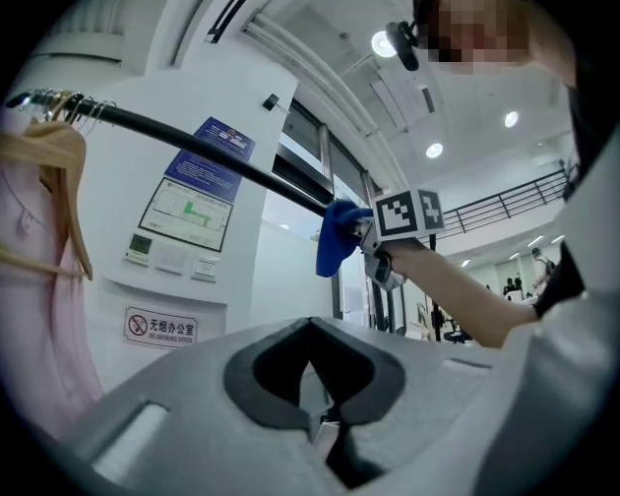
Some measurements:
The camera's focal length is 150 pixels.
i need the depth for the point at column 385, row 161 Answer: 11.3ft
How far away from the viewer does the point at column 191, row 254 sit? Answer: 1.4ft
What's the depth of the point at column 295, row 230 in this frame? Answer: 4.2ft
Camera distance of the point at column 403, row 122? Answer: 9.2ft
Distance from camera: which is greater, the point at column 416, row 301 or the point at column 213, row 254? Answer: The point at column 416, row 301
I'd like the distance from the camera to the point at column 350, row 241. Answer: 0.9ft
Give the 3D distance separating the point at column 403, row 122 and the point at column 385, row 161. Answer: 4.0ft
